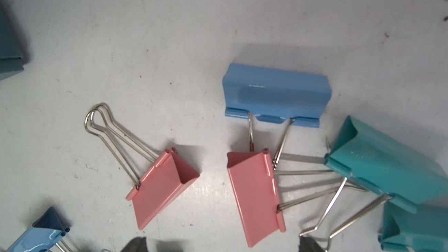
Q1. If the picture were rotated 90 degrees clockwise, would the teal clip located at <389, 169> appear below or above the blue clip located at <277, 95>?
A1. below

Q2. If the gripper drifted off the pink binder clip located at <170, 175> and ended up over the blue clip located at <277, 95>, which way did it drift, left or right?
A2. right

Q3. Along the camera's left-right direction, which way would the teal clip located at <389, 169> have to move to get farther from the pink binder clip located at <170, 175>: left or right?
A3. right

